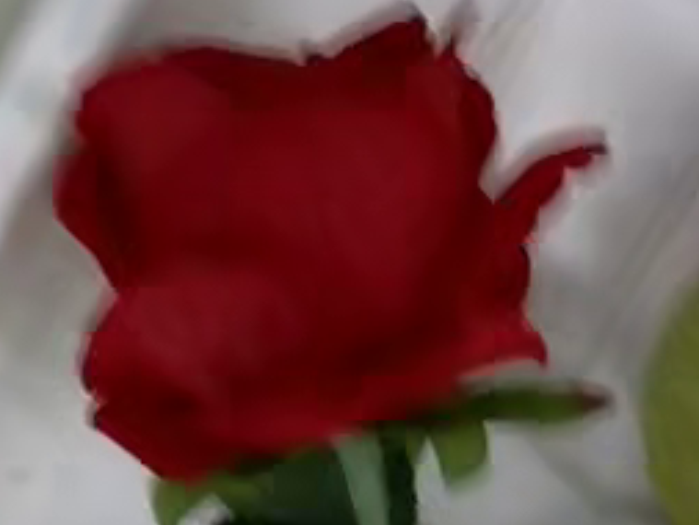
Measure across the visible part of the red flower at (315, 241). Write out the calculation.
True size ≈ 6.6 cm
Edges: (107, 277), (553, 201)
Size in the image = √((553 - 107)² + (277 - 201)²) = 452 px
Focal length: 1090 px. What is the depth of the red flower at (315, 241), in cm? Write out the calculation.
Distance from the camera = focal length × true size / size in the image = 1090 × 6.6 / 452 = 15.9 cm
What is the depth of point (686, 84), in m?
0.20
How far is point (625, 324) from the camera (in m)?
0.21
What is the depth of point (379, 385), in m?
0.15
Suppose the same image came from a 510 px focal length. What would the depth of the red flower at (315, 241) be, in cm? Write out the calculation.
Distance from the camera = focal length × true size / size in the image = 510 × 6.6 / 452 = 7.4 cm
